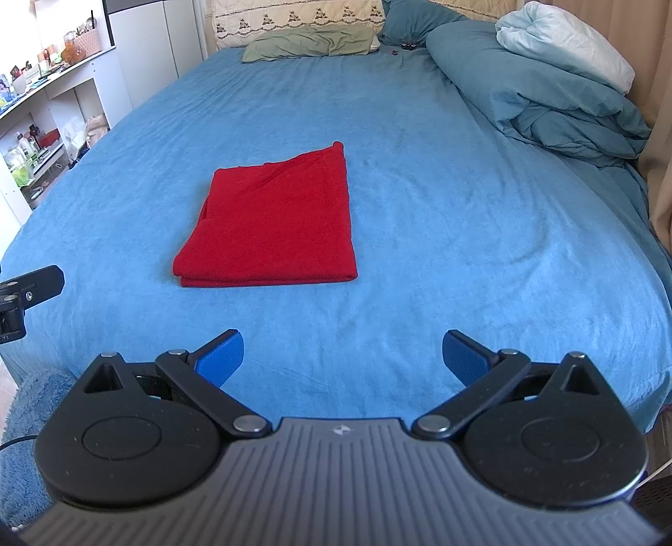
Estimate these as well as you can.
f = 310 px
1. How much extra distance from the camera does point column 361, row 59 have compared with point column 384, row 85? Give it in inches. Leave out the unit.
11.1
2. camera-to-point column 114, row 258 minus camera-to-point column 604, row 361? Give it in inches. Leave out the unit.
5.0
3. Say how far point column 266, row 381 is from point column 114, row 258. Give it in inches. Leave out the unit.
13.7
4. What's the z-distance of point column 592, row 136 from the camera? Give it in inches. Leave out the unit.
21.4
